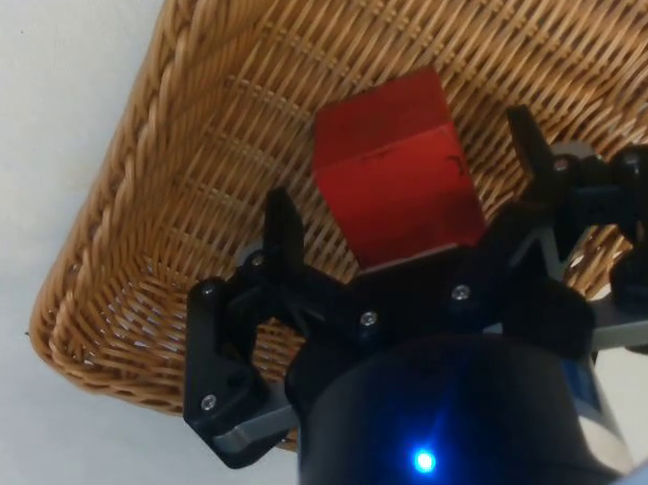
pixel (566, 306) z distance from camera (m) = 0.138
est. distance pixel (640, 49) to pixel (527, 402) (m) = 0.183
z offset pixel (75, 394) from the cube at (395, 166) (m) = 0.181
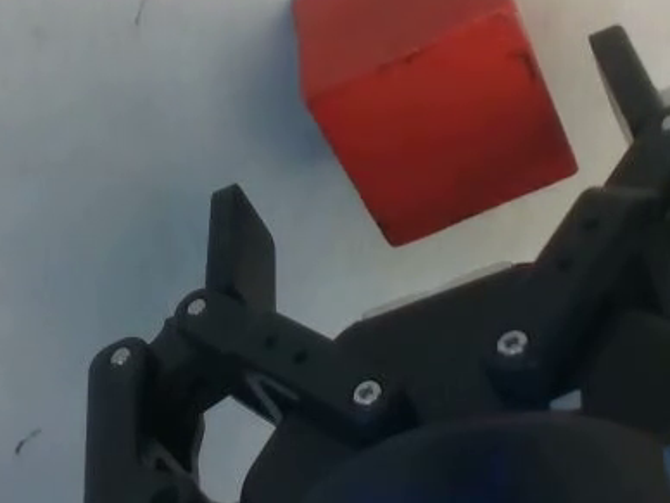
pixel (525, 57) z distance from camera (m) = 0.224
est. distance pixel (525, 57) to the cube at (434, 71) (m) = 0.019
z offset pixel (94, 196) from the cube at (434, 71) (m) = 0.077
